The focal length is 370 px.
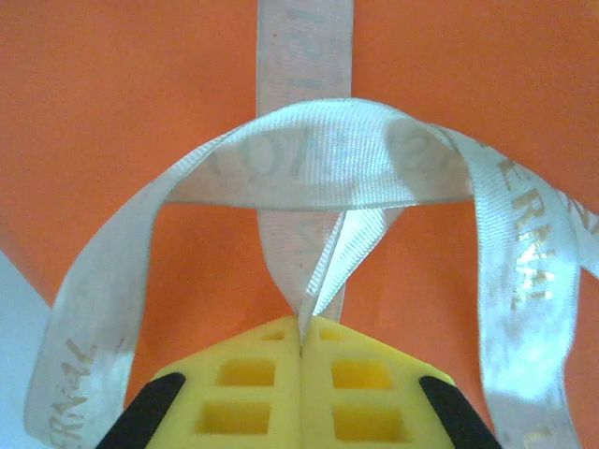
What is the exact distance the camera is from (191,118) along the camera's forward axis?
0.103 metres

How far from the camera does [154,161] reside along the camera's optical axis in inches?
4.09

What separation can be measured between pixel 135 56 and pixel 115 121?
0.060 ft

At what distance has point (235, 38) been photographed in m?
0.100

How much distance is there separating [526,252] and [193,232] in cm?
8.6

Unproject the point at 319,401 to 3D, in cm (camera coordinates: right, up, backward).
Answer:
(0.3, -2.9, -5.8)

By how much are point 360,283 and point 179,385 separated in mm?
63

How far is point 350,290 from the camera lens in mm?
110

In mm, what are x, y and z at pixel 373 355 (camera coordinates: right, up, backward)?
(15, -26, -72)

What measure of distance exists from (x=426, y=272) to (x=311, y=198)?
0.046 metres

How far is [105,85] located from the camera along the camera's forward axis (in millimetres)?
99

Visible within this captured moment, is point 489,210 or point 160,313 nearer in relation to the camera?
point 489,210

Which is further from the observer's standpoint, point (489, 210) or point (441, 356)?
point (441, 356)

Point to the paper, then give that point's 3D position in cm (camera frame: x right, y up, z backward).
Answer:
[140, 112], at (-4.4, 3.1, -10.2)

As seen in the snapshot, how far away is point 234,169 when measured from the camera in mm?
89

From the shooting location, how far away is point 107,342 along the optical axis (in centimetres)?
8.6

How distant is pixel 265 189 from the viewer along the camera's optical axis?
0.299 feet

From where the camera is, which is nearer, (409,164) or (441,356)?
(409,164)
